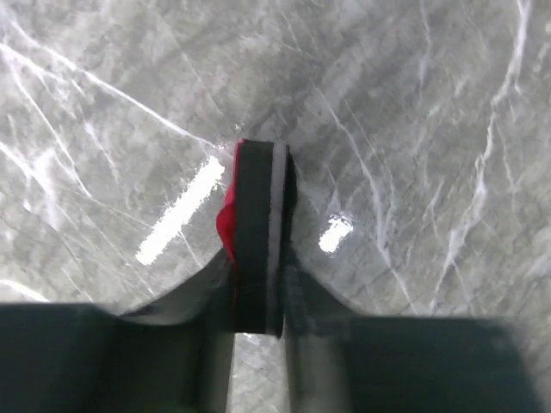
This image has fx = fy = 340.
Query: What depth would a depth sensor at the camera report for the spot at pixel (515, 324), in cm? Just the number.
Result: 16.4
Query: Say the depth of the point located at (258, 232). (Unit: cm) Just the number.
Result: 11.8
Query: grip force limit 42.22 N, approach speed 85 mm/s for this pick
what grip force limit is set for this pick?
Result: 42.22 N
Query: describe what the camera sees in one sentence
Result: A dark gripper is positioned at a narrow black, grey and red object on a shiny grey marble-look surface.
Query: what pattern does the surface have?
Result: It has a grey marble pattern with irregular white veins.
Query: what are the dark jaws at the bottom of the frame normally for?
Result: gripping and holding objects
